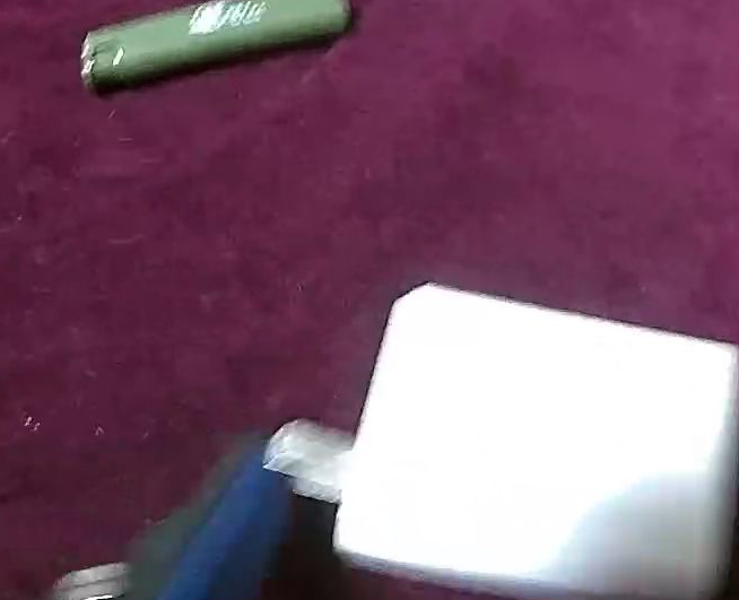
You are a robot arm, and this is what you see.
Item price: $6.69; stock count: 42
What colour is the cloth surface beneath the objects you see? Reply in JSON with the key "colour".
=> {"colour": "maroon"}
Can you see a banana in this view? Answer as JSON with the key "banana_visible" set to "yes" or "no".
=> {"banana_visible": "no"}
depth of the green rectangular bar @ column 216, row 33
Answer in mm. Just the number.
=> 183
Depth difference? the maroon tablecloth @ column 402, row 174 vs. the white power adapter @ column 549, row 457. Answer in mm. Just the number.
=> 61
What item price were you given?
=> $6.69
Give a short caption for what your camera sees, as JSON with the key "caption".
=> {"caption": "Objects on a soft cloth surface, seen from a gripper camera"}
